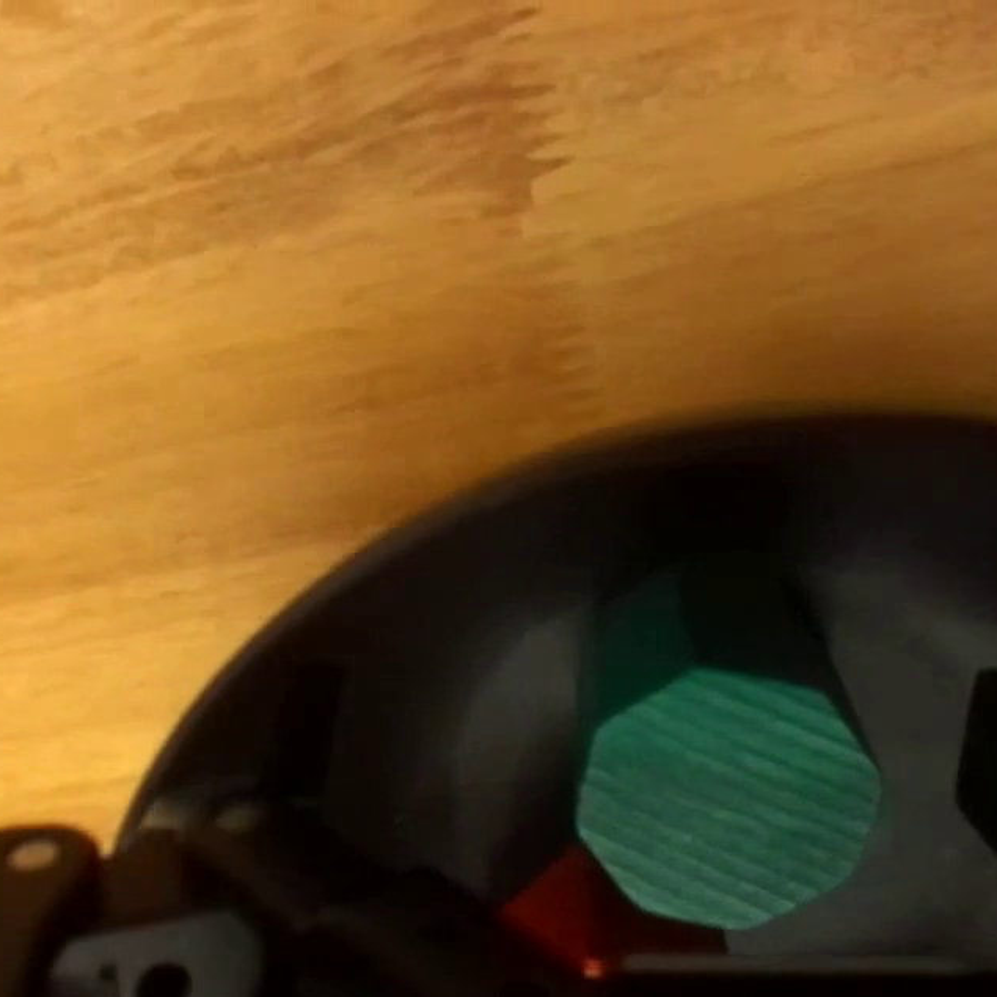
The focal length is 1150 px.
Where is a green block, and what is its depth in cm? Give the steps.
Pixel: (730, 801)
Edge pixels: (575, 804), (842, 691)
Size in pixels = √((842 − 575)² + (804 − 691)²) = 290 px
True size ≈ 3.7 cm
Distance from the camera = focal length × true size ÷ size in pixels = 1150 × 3.7 ÷ 290 = 14.7 cm
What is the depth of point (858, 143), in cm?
15.4
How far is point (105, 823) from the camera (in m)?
0.21
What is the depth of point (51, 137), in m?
0.16
